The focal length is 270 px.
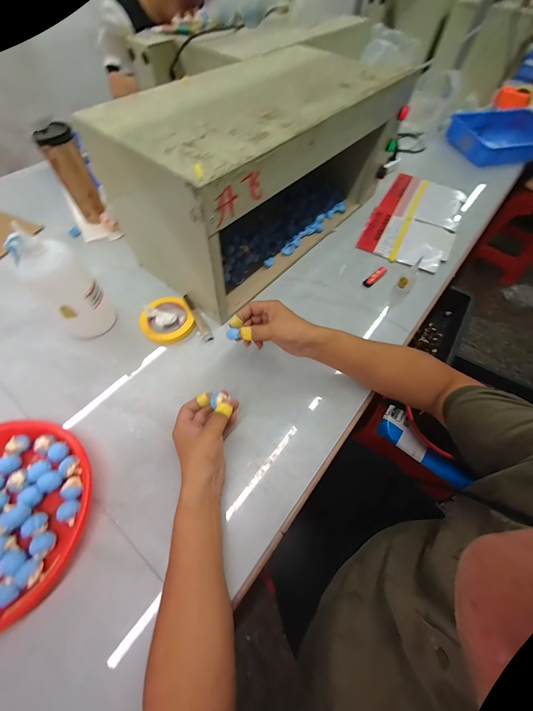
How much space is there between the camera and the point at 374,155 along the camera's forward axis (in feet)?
2.225

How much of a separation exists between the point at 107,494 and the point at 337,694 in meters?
0.355

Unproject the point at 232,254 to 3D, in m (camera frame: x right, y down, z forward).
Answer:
(-0.077, -0.231, 0.623)

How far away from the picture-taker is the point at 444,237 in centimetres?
73.0

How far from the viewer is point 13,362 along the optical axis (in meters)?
0.505

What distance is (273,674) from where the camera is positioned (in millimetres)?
813

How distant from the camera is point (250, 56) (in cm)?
58.3

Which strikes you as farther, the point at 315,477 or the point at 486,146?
the point at 486,146

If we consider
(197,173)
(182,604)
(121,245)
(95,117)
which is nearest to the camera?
(182,604)

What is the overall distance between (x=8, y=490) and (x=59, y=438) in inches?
3.38

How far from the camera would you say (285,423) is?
1.539 feet

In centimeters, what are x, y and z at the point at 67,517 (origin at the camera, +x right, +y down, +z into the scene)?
(-27.2, 22.2, 37.0)

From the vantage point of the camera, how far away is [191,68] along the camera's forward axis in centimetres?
64.9

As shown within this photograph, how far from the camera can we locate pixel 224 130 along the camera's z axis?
40.6 cm

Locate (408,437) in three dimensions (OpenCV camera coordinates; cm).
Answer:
(39.0, 22.5, 74.2)

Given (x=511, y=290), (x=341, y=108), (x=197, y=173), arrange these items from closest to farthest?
(x=197, y=173), (x=341, y=108), (x=511, y=290)

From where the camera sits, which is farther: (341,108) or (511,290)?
(511,290)

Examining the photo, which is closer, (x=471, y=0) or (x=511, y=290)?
(x=471, y=0)

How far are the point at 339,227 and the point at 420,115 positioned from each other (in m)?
0.596

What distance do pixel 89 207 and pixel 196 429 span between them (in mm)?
635

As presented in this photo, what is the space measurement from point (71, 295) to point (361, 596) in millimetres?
620

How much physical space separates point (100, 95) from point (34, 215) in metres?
1.282

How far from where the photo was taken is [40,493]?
1.259 feet
